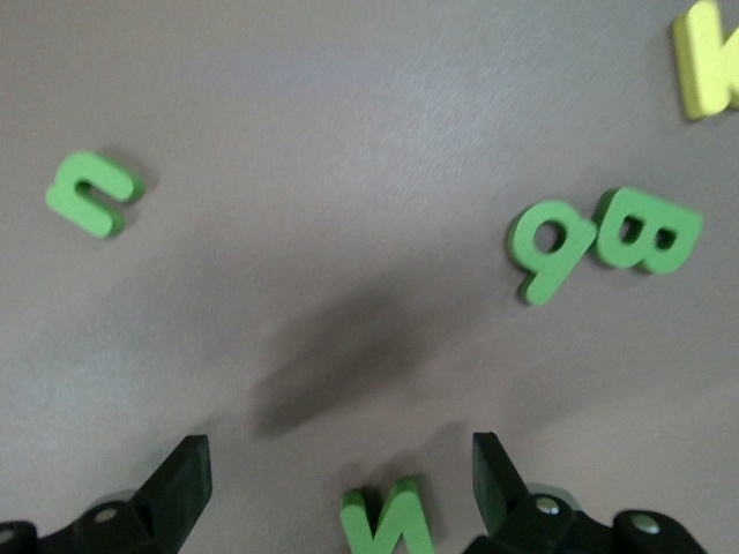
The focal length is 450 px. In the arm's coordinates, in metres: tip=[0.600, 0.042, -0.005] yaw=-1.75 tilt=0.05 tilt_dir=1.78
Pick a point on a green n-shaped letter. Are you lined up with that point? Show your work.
Green n-shaped letter: pixel (401, 518)
Going straight down, the gripper lands at: (342, 439)
Error right in the picture ≈ 0.022 m
Error up in the picture ≈ -0.027 m
Picture right, in the arm's axes = (cos(yaw), sin(yaw)) = (cos(-1.75), sin(-1.75)) = (-0.178, -0.984)
Picture up, in the arm's axes = (-sin(yaw), cos(yaw)) = (0.984, -0.178)
Move = error right × picture right + error up × picture up = 0.022 × (-0.178, -0.984) + (-0.027) × (0.984, -0.178) = (-0.030, -0.017) m
New position = tip + move = (0.600, 0.042) + (-0.030, -0.017) = (0.570, 0.025) m
Distance to move = √((-0.030)² + (-0.017)²) = 0.034 m
Lined up (within 0.02 m)? 0.034 ≥ 0.02, so no
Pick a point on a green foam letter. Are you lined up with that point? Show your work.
Green foam letter: pixel (86, 170)
Going straight down, the gripper lands at: (342, 439)
Error right in the picture ≈ -0.082 m
Error up in the picture ≈ 0.098 m
Picture right, in the arm's axes = (cos(yaw), sin(yaw)) = (cos(-1.75), sin(-1.75)) = (-0.178, -0.984)
Picture up, in the arm's axes = (-sin(yaw), cos(yaw)) = (0.984, -0.178)
Move = error right × picture right + error up × picture up = -0.082 × (-0.178, -0.984) + 0.098 × (0.984, -0.178) = (0.111, 0.063) m
New position = tip + move = (0.600, 0.042) + (0.111, 0.063) = (0.711, 0.105) m
Distance to move = √(0.111² + 0.063²) = 0.128 m
Lined up (within 0.02 m)? 0.128 ≥ 0.02, so no
